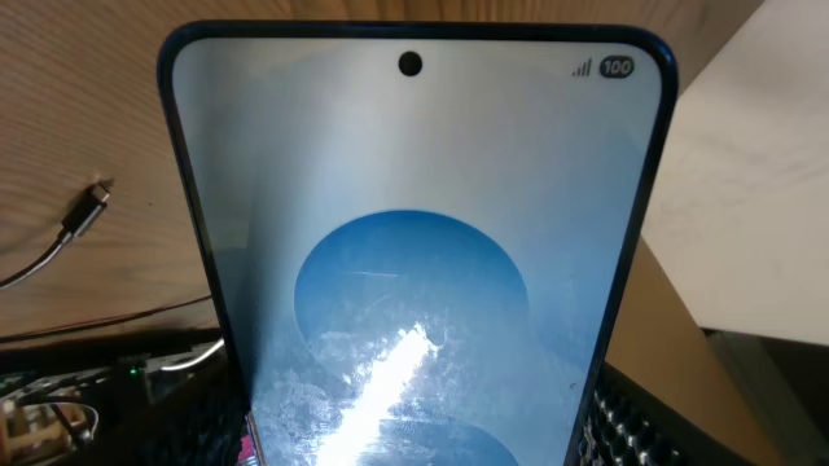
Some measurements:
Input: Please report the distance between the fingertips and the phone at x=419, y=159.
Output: 53 millimeters
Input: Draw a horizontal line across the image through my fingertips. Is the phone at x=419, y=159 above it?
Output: yes
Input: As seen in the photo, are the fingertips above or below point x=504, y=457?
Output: above
